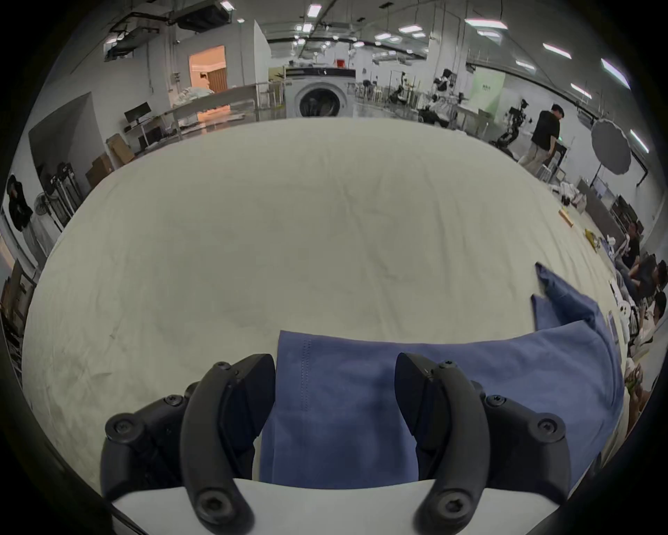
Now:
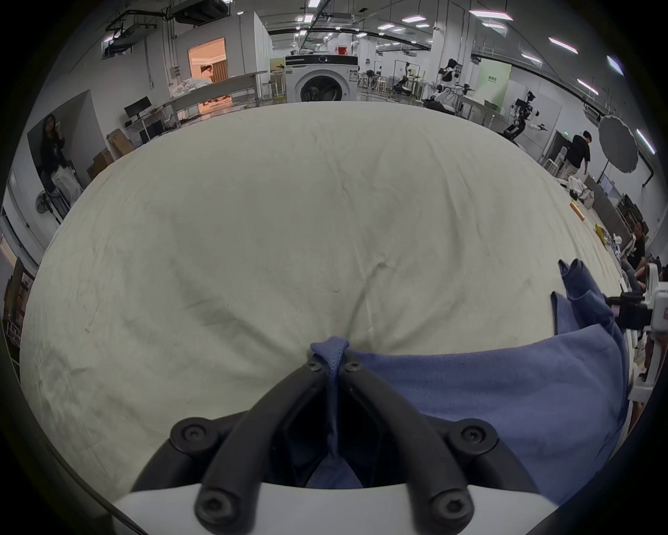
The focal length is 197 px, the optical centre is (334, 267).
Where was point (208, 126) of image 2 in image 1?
[213, 139]
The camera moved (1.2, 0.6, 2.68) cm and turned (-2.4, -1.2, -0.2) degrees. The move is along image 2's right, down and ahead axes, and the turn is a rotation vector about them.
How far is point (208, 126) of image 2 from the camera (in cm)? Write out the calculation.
Same point in image 1: (213, 139)
Lens distortion: too large to triangulate
Estimated depth ~ 37.5 cm
